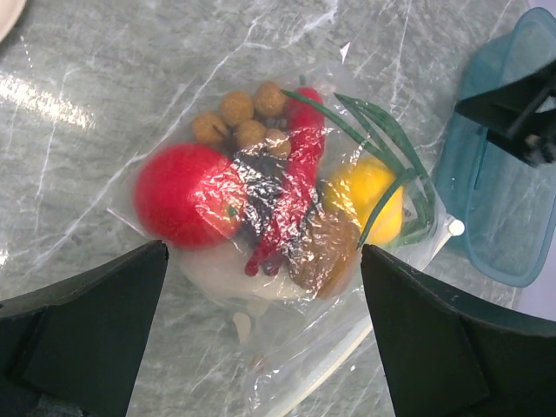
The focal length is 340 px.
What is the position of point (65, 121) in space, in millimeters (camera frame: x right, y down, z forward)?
(-155, -66, 247)

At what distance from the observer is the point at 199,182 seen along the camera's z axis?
22.7cm

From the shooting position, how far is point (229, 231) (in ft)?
0.772

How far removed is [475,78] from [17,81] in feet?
1.833

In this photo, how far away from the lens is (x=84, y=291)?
8.8cm

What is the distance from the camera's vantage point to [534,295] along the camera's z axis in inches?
27.55

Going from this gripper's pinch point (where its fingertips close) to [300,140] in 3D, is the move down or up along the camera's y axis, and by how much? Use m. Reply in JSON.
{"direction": "up", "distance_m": 0.070}

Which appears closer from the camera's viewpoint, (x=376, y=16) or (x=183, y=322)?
(x=183, y=322)

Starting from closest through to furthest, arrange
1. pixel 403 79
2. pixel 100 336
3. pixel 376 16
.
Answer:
1. pixel 100 336
2. pixel 376 16
3. pixel 403 79

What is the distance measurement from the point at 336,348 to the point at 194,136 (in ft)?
0.651

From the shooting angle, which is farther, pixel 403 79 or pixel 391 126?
pixel 403 79

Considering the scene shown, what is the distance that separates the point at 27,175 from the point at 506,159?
0.676m

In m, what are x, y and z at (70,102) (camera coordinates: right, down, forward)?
(-0.151, -0.079, 0.247)

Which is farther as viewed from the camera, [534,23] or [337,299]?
[534,23]

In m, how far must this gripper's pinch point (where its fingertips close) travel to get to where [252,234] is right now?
0.090

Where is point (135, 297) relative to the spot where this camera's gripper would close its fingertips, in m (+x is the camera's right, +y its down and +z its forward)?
(-0.043, 0.012, -0.033)

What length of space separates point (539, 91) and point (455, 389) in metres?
0.374

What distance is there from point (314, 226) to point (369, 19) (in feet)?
0.924

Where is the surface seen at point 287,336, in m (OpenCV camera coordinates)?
(0.009, 0.097, 0.261)

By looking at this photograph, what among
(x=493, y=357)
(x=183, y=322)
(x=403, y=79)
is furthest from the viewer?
(x=403, y=79)

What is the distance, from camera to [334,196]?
0.257 metres

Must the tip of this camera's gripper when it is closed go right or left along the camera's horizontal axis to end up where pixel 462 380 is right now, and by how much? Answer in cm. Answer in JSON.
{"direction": "right", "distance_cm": 4.4}

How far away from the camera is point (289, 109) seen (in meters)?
0.255

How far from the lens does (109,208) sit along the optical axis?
267 mm

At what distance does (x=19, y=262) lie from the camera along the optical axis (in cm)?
24.2

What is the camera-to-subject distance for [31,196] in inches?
9.50

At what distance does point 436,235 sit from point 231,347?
0.229 meters
